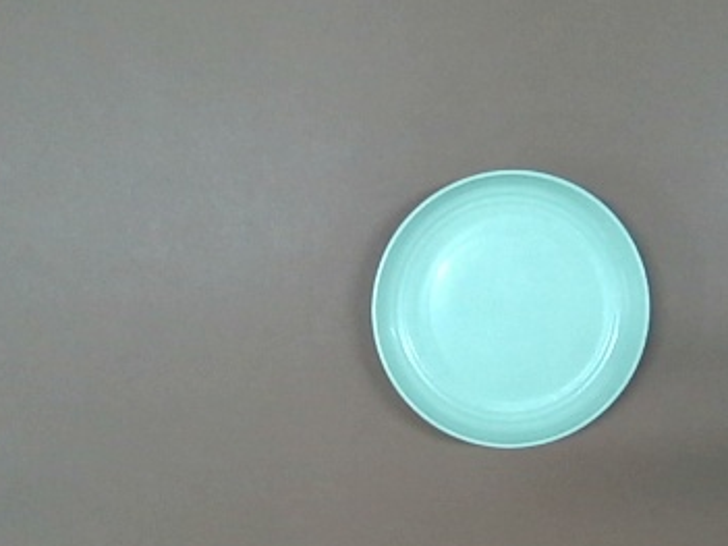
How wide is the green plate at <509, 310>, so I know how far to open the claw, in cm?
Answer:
20.1 centimetres
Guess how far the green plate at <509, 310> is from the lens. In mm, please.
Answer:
598 millimetres
